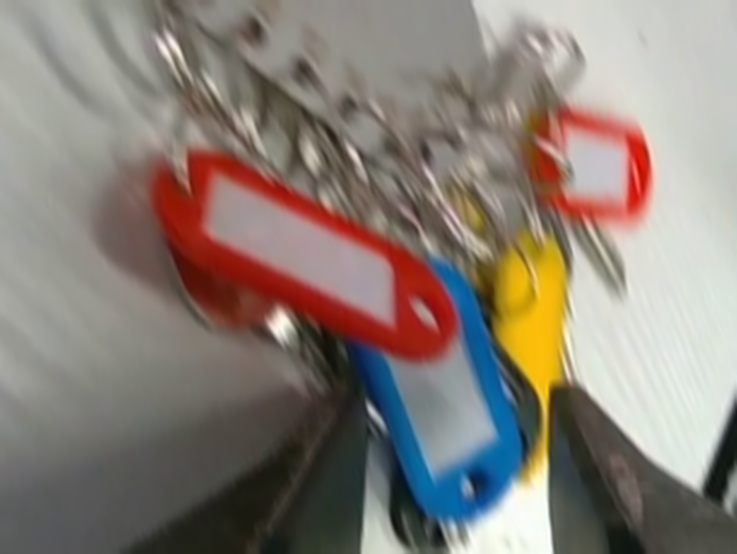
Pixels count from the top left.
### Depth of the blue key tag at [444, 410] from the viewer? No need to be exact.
16 centimeters

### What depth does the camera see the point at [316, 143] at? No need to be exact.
15 centimeters

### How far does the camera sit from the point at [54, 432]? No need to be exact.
12 centimeters

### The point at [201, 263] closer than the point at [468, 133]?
Yes

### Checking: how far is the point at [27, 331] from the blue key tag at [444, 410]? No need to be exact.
7 centimeters

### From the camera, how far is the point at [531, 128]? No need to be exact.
19 centimeters

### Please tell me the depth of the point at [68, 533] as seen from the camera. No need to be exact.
12 centimeters

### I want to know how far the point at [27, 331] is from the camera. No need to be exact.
12 centimeters

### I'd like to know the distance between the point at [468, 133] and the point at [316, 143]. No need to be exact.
4 centimeters

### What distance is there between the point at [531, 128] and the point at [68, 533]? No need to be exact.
12 centimeters

